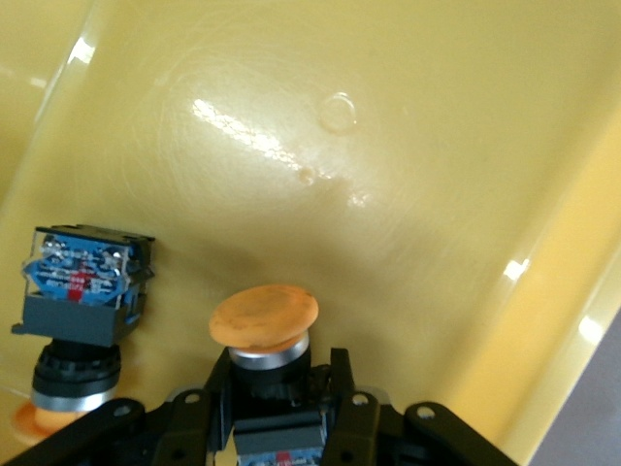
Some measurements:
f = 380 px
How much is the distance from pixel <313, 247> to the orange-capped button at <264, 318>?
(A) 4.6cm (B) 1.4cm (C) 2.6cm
(A)
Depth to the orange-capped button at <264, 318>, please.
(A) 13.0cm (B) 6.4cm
(A)
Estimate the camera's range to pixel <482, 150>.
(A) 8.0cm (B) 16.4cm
(B)
